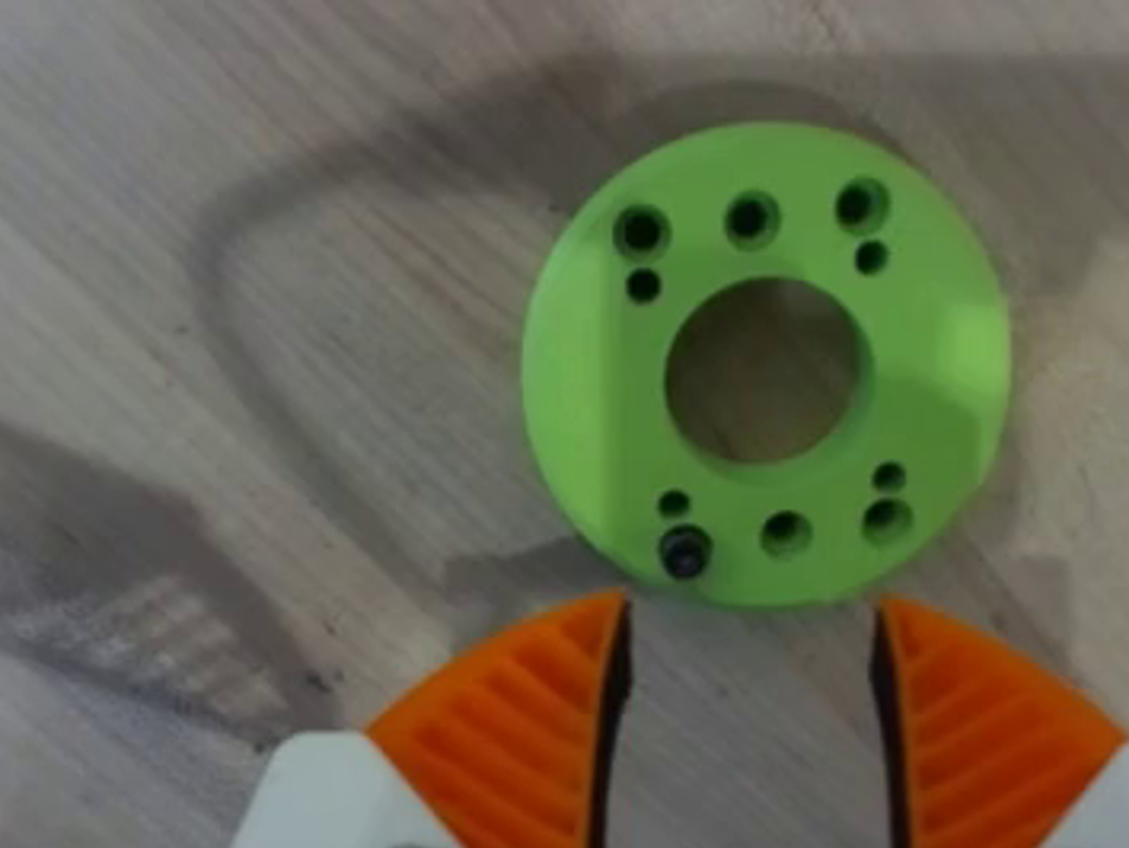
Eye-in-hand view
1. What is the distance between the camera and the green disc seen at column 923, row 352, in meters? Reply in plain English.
The distance from the camera to the green disc seen at column 923, row 352 is 0.209 m.
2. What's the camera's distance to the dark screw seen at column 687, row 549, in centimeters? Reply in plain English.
The range from the camera to the dark screw seen at column 687, row 549 is 21.9 cm.
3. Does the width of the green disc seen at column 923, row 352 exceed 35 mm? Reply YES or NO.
YES
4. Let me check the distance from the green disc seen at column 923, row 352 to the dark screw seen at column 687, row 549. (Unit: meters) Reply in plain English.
The vector from the green disc seen at column 923, row 352 to the dark screw seen at column 687, row 549 has a length of 0.056 m.
